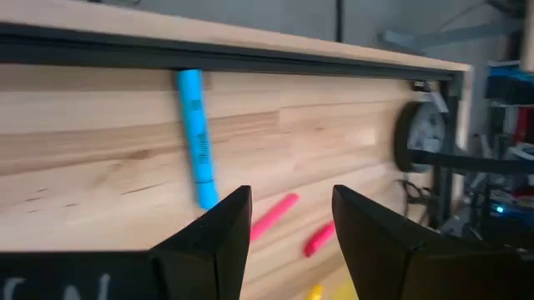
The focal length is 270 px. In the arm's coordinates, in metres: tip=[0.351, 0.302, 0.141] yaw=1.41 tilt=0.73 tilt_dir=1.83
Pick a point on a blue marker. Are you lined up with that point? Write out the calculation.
Blue marker: at (196, 137)
Spot straight below the gripper: (170, 166)
Offset right in the image ≈ 0.016 m
Offset up in the image ≈ 0.024 m
Image right, in the arm's axes = (cos(yaw), sin(yaw)) = (cos(1.41), sin(1.41)) = (0.160, 0.987)
Image up, in the arm's axes = (-sin(yaw), cos(yaw)) = (-0.987, 0.160)
Move = offset right × image right + offset up × image up = 0.016 × (0.160, 0.987) + 0.024 × (-0.987, 0.160) = (-0.021, 0.020) m
Goal = tip + move = (0.351, 0.302) + (-0.021, 0.020) = (0.330, 0.322) m
Length of the move = √((-0.021)² + 0.020²) = 0.029 m
Lined up (within 0.02 m)? 0.029 ≥ 0.02, so no
